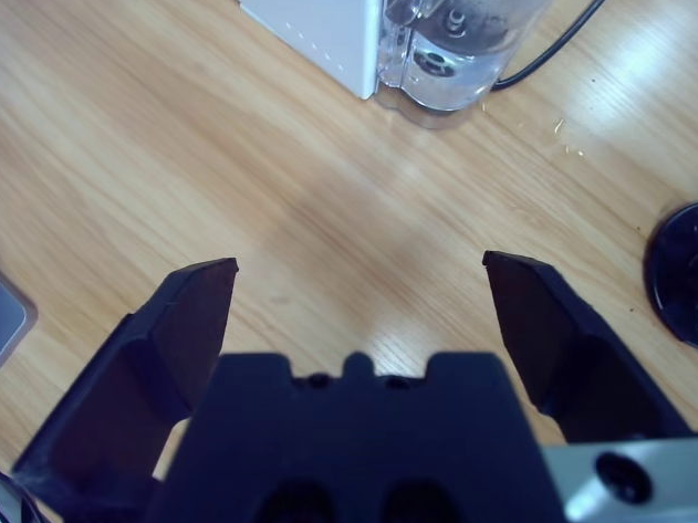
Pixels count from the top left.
| the surface at (534,297) / the surface at (472,119) distance | 0.201 metres |
| camera range to the surface at (150,236) | 0.241 metres |
| the surface at (150,236) to the surface at (458,326) dist | 0.230 metres |
| closer to camera (the surface at (472,119) vs the surface at (509,333)) | The surface at (509,333) |
